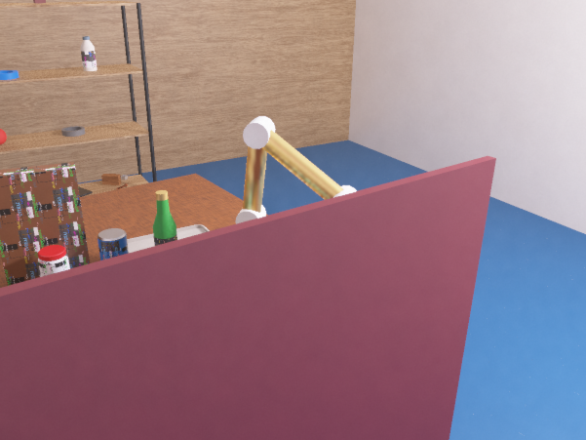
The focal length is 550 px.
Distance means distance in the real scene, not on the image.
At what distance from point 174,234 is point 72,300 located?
75.0cm

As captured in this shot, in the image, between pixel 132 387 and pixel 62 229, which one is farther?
pixel 62 229

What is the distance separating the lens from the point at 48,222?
4.461ft

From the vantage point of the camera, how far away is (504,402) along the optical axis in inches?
85.60

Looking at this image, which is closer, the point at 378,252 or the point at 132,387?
the point at 132,387

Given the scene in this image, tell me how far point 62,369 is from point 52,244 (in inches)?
30.84

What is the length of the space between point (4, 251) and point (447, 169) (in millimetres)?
1066

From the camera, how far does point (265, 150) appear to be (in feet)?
4.509

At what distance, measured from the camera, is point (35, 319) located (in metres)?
0.639

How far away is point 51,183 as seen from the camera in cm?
132.7

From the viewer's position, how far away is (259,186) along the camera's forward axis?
4.671ft

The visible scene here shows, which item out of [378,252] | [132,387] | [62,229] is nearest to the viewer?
[132,387]

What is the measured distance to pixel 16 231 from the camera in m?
1.337

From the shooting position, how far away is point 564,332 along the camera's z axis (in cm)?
261.6

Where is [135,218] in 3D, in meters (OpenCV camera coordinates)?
(-0.523, -0.007, 1.800)

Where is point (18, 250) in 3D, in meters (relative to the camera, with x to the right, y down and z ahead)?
(-0.691, 0.076, 1.356)

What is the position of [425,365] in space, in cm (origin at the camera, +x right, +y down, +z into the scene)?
(28.9, 31.7, 120.9)

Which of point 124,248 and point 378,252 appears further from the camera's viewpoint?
point 124,248

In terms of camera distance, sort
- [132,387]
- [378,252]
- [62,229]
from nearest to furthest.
[132,387], [378,252], [62,229]

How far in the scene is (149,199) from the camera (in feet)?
6.410

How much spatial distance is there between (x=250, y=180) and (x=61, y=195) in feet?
1.545

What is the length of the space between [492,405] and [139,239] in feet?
4.896

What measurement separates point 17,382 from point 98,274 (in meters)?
0.161
